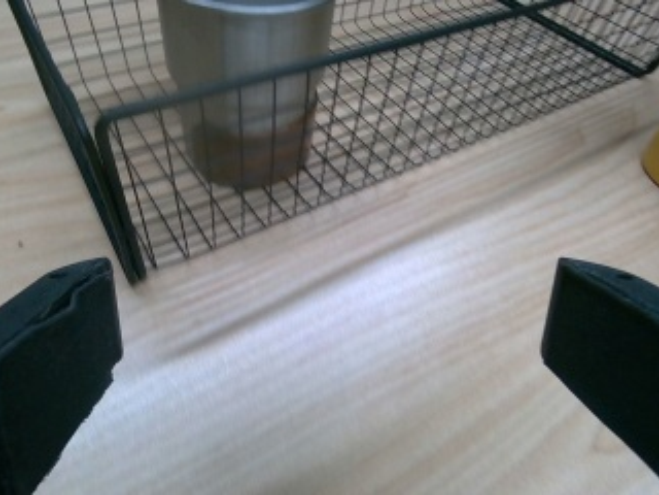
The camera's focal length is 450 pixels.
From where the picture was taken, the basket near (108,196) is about 13.4 cm away.
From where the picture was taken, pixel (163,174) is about 21.4 cm away.
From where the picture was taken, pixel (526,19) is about 37.5 cm away.
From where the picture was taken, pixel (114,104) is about 24.3 cm away.
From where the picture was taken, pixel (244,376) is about 15.9 cm away.
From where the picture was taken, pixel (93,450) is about 13.6 cm away.
